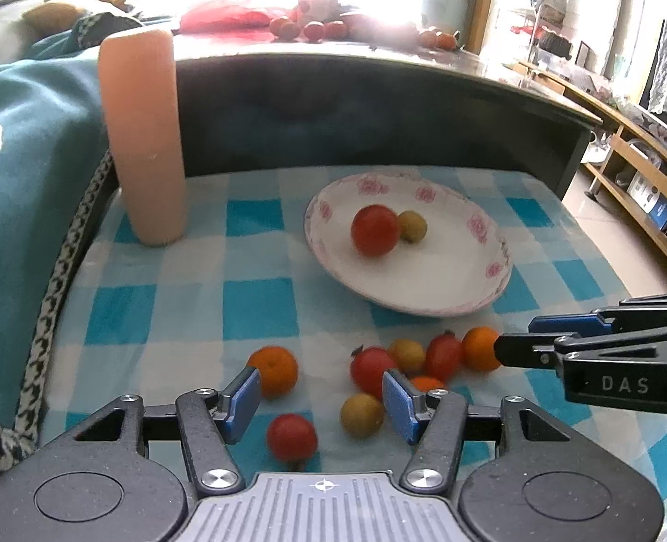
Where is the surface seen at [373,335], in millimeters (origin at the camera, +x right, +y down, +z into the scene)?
(30, 47, 252)

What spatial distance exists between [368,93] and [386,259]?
0.18m

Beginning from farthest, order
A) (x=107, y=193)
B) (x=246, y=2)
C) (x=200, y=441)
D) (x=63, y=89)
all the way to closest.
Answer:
1. (x=246, y=2)
2. (x=107, y=193)
3. (x=63, y=89)
4. (x=200, y=441)

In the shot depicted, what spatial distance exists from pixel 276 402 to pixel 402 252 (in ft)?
0.57

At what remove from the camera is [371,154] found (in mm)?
398

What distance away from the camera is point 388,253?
0.30 metres

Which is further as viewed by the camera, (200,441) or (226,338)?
(226,338)

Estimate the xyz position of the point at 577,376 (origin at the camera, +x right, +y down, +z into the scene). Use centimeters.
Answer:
(9.6, 3.9, 10.7)

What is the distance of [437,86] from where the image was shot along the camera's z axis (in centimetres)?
33.7

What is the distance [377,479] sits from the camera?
0.194ft

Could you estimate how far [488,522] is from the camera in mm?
43

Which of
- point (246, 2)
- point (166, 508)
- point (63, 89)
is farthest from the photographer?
point (246, 2)

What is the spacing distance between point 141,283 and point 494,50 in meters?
2.48

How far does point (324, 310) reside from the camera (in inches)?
10.37

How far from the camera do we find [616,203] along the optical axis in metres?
1.12

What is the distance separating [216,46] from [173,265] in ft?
0.85

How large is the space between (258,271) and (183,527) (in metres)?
0.25

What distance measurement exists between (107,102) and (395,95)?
0.924 feet

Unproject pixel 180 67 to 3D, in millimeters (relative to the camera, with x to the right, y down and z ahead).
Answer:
(-144, -198, 269)

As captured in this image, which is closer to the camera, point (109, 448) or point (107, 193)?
point (109, 448)

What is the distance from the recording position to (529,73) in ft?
4.60

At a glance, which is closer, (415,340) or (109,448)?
(109,448)

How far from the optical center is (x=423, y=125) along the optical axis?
377 mm
